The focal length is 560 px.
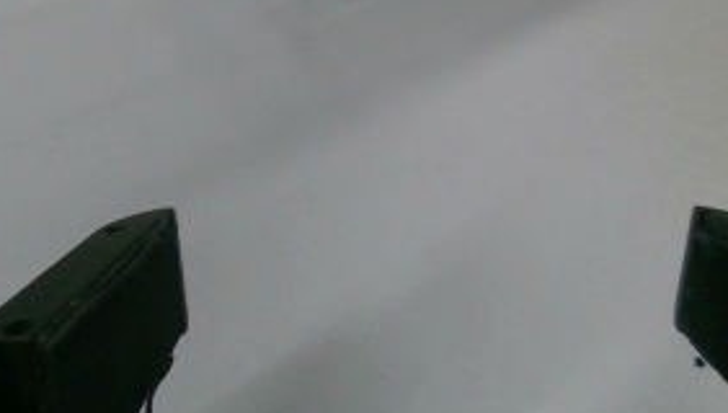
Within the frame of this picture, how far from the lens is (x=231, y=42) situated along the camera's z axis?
21.2cm

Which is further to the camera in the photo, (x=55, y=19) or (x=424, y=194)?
(x=55, y=19)

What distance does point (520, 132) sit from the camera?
0.636 ft

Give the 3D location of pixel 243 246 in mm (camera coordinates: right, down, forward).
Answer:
(-34, 11, 161)

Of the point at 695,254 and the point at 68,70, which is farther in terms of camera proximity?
the point at 68,70

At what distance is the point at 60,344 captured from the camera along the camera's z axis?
0.062m

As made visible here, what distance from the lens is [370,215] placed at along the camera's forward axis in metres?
0.170

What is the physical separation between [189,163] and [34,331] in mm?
121

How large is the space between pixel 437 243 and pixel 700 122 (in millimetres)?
117

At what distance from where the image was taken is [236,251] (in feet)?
0.525

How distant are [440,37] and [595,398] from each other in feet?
0.472

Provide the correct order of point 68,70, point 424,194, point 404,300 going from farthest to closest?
point 68,70, point 424,194, point 404,300

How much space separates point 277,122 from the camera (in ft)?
0.621

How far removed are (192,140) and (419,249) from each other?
82mm

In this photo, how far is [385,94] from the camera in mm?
201

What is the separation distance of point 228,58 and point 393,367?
128 mm

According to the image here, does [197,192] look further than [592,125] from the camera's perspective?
No

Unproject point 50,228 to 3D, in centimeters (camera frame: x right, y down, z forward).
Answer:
(-9.0, 0.6, 16.0)

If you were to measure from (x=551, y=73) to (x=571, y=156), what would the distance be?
0.042 metres

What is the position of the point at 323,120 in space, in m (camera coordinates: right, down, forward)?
(-0.014, -0.030, 0.192)

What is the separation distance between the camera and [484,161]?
7.30 inches

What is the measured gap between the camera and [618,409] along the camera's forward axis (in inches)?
5.53

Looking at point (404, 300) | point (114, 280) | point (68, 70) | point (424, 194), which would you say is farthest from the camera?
point (68, 70)
